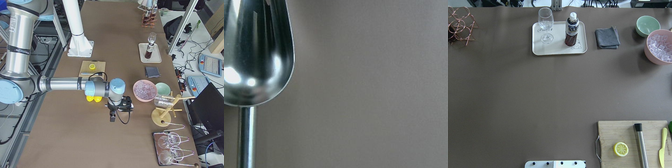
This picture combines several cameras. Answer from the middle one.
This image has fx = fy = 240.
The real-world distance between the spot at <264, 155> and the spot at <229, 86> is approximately 4 inches.
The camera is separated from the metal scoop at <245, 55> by 11 inches.
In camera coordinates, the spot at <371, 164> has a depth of 13 inches.
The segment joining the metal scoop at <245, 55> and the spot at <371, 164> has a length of 8 inches.
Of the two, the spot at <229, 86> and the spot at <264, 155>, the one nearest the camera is the spot at <229, 86>.
